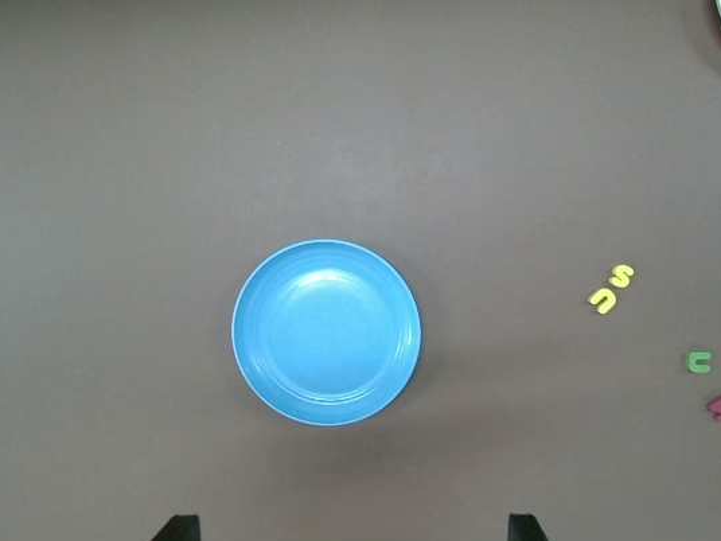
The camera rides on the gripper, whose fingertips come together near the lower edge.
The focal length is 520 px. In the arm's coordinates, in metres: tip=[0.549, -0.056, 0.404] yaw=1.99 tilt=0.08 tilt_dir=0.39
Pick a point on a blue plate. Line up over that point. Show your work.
Blue plate: at (326, 322)
Going straight down, the gripper lands at: (379, 324)
Offset right in the image ~ -0.058 m
Offset up in the image ~ 0.004 m
Image right, in the arm's axes = (cos(yaw), sin(yaw)) = (cos(1.99), sin(1.99)) = (-0.407, 0.913)
Image up, in the arm's axes = (-sin(yaw), cos(yaw)) = (-0.913, -0.407)
Move = offset right * image right + offset up * image up = -0.058 * (-0.407, 0.913) + 0.004 * (-0.913, -0.407) = (0.020, -0.055) m
Goal = tip + move = (0.549, -0.056) + (0.020, -0.055) = (0.569, -0.111) m
Distance to move = sqrt(0.020**2 + (-0.055)**2) = 0.059 m
Lined up to begin with (within 0.02 m)? 0.059 >= 0.02, so no
